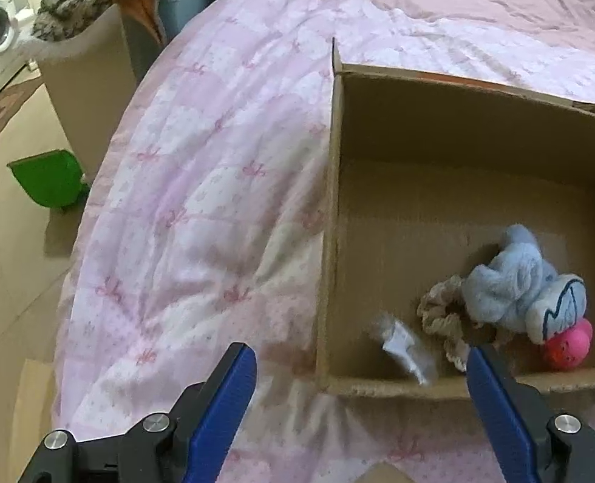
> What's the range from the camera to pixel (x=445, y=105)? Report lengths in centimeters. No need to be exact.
22 centimeters
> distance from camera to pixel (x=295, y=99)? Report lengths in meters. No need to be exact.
0.44 meters
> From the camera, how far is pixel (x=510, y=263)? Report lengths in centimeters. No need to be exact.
21 centimeters
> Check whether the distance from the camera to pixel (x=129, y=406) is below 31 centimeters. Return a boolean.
true
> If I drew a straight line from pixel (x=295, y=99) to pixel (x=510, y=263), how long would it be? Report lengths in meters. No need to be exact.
0.33 meters
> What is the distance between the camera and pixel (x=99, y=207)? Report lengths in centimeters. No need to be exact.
32 centimeters
